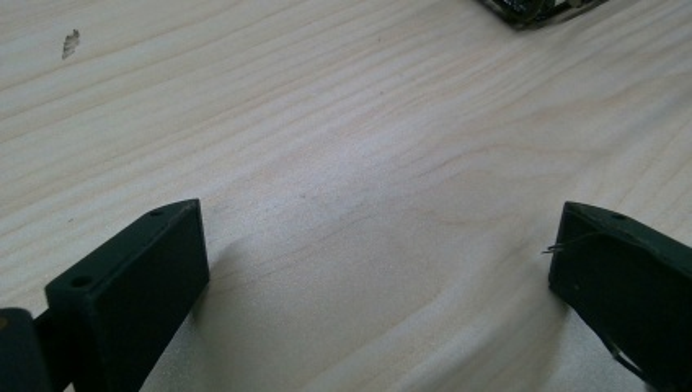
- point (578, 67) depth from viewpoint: 13.1 cm
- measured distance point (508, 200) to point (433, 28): 7.8 cm
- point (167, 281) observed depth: 7.1 cm
